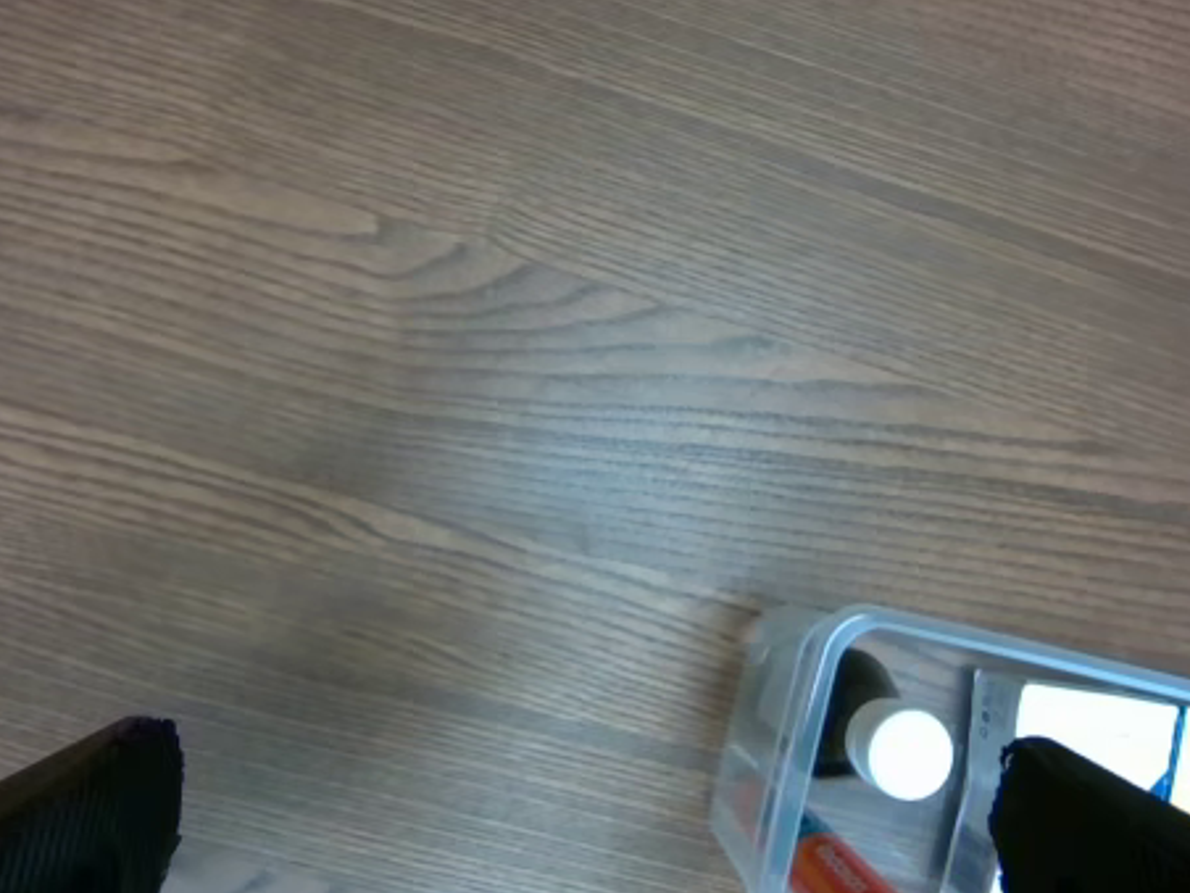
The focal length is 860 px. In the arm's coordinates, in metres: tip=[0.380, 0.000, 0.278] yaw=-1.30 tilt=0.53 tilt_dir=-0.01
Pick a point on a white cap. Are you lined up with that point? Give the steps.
White cap: at (901, 749)
Where the gripper would land: (477, 576)
Error right in the picture: about 0.135 m
Error up in the picture: about -0.049 m
Picture right, in the arm's axes = (cos(yaw), sin(yaw)) = (cos(-1.30), sin(-1.30)) = (0.267, -0.964)
Picture up, in the arm's axes = (-sin(yaw), cos(yaw)) = (0.964, 0.267)
Move = error right * picture right + error up * picture up = 0.135 * (0.267, -0.964) + (-0.049) * (0.964, 0.267) = (-0.011, -0.143) m
New position = tip + move = (0.380, 0.000) + (-0.011, -0.143) = (0.369, -0.143) m
Length of the move = sqrt((-0.011)^2 + (-0.143)^2) = 0.143 m
Lined up (within 0.02 m)? 0.143 >= 0.02, so no
